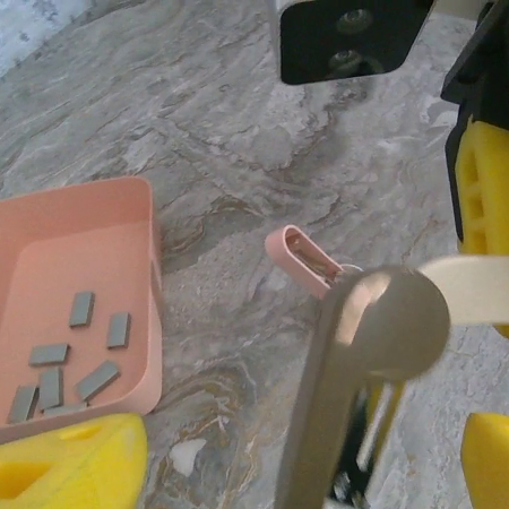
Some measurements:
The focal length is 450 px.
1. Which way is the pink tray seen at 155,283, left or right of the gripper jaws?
Left, judging by the image.
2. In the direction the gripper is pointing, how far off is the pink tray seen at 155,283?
Looks like 193 mm.
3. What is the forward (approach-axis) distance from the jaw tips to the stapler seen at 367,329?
I'd say 9 mm.
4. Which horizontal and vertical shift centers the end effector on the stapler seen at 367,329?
Translate 13 mm right and 21 mm up.
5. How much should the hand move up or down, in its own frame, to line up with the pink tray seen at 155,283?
Move 62 mm down.
